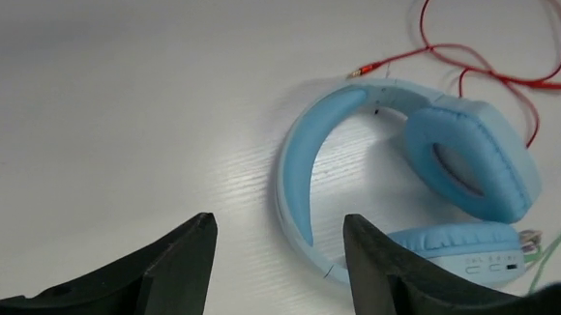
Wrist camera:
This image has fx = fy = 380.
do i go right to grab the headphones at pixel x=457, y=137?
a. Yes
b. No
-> a. Yes
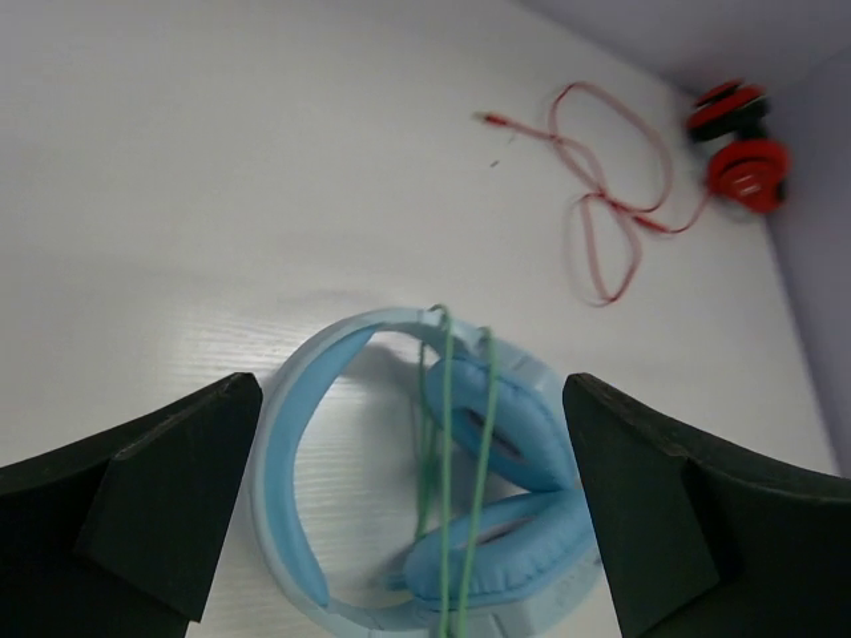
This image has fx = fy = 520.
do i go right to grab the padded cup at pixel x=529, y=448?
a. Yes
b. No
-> a. Yes
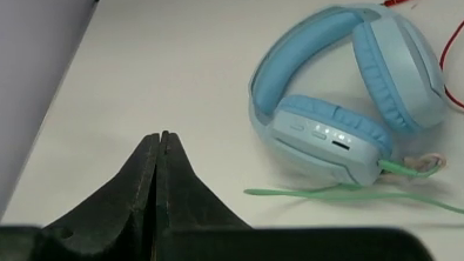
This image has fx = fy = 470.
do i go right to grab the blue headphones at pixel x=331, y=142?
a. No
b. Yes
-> b. Yes
